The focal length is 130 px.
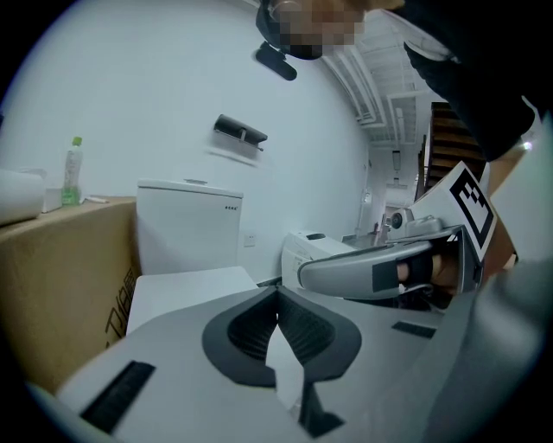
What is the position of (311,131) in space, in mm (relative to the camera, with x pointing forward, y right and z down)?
(1036, 334, -829)

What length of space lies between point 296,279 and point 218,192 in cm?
73.6

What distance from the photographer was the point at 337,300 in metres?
0.073

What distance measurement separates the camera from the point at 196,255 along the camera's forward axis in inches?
15.70

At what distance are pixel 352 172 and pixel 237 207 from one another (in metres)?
2.003

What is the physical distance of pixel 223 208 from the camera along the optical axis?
1.443 feet

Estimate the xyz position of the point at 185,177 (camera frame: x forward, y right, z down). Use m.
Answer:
(0.531, -0.427, -0.211)

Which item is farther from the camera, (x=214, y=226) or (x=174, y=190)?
(x=214, y=226)

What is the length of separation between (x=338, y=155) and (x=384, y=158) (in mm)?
2747

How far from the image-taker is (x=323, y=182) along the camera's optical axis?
1.275 metres

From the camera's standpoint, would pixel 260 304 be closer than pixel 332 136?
Yes

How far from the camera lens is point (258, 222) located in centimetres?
85.2

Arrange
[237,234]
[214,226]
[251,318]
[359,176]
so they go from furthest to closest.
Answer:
[359,176]
[237,234]
[214,226]
[251,318]

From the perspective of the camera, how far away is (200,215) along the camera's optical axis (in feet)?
1.285

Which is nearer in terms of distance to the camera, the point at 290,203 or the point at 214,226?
the point at 214,226

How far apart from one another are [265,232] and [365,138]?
3.045 m

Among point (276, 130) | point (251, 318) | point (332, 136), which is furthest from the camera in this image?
point (332, 136)

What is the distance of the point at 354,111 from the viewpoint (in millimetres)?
1686

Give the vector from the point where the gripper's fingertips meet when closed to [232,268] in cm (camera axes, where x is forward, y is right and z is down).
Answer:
(33.9, -16.2, 11.7)

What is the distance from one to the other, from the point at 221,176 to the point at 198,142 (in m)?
0.214

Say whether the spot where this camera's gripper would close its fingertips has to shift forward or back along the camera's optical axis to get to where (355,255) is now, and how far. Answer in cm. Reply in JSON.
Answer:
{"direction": "back", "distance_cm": 1.9}

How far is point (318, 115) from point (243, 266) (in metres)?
1.538

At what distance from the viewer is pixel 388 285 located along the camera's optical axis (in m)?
0.063

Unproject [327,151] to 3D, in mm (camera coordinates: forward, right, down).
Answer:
(1252, 570, -759)

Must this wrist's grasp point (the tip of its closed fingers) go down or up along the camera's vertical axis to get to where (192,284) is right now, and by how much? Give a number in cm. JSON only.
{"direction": "down", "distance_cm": 12.7}

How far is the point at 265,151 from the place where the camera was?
788 mm

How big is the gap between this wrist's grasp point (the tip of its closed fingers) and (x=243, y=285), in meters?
0.323
